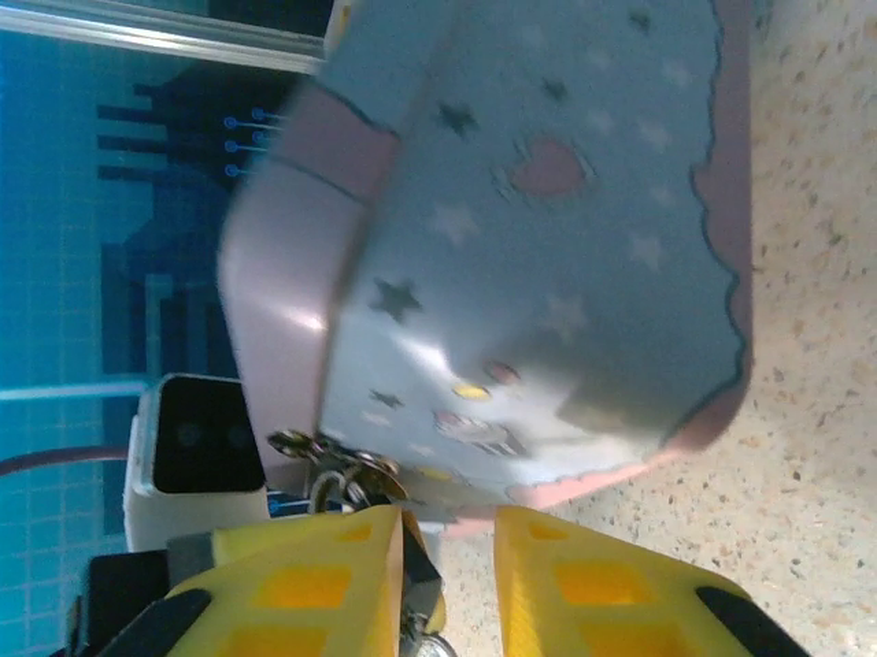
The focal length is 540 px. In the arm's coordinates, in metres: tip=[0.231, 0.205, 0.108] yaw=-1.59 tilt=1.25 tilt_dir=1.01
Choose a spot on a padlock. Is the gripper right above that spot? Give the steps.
Padlock: pixel (421, 574)
Spot straight below the gripper: (827, 481)
Offset right in the picture: about -0.026 m
Offset up in the picture: about -0.016 m
Picture right, in the arm's axes = (cos(yaw), sin(yaw)) = (cos(-1.59), sin(-1.59)) = (-0.019, -1.000)
Picture up, in the arm's axes = (-sin(yaw), cos(yaw)) = (1.000, -0.019)
Move = offset right * picture right + offset up * picture up = -0.026 * (-0.019, -1.000) + (-0.016) * (1.000, -0.019) = (-0.016, 0.026) m
Goal = tip + move = (0.231, 0.205) + (-0.016, 0.026) = (0.215, 0.231) m
Length of the move = sqrt((-0.016)^2 + 0.026^2) = 0.031 m
Lined up (within 0.02 m)? 0.031 >= 0.02, so no
